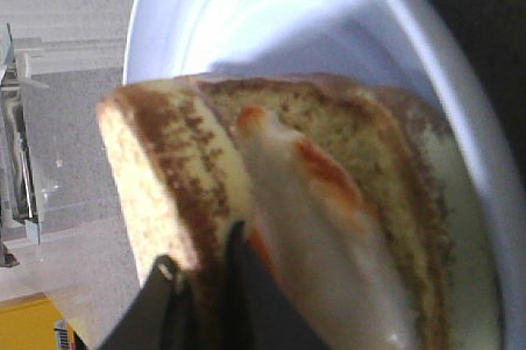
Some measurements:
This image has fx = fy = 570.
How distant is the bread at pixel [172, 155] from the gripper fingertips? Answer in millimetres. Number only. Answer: 31
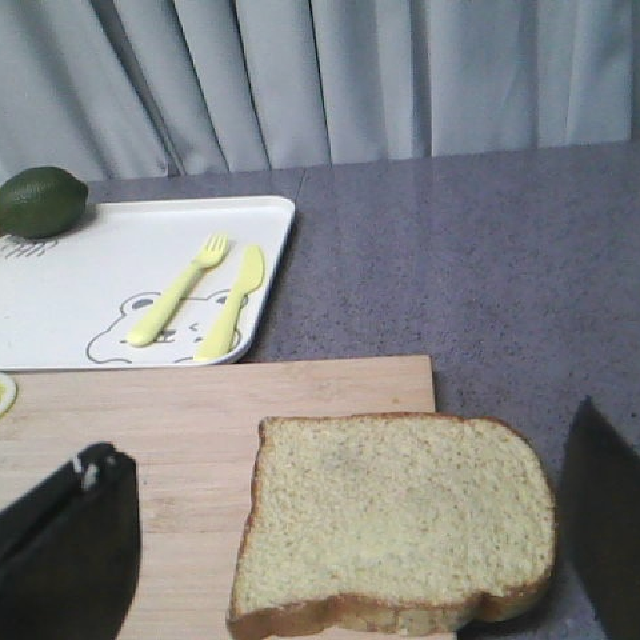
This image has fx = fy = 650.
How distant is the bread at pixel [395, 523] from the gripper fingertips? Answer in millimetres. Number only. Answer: 195
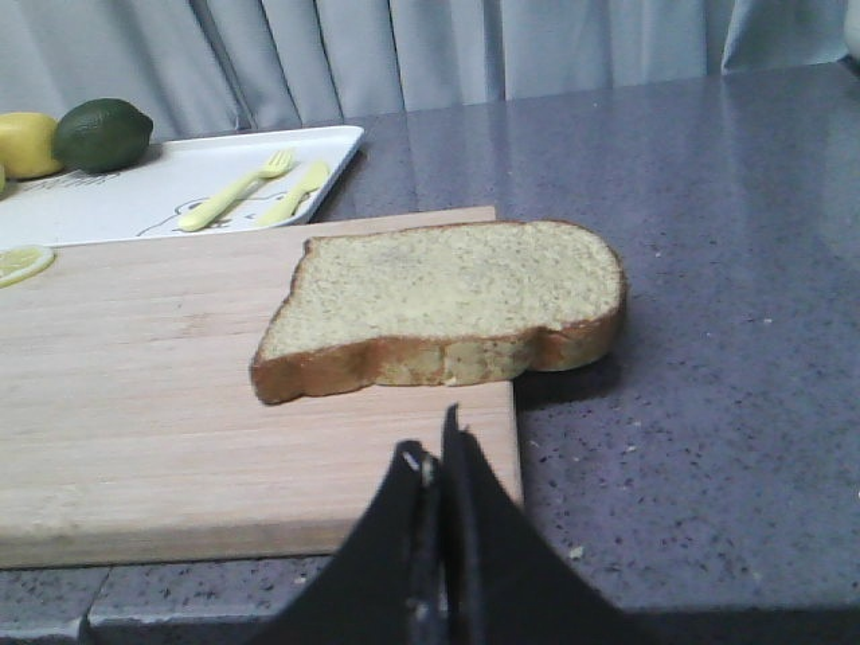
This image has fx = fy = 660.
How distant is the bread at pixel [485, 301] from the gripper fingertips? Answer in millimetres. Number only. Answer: 143
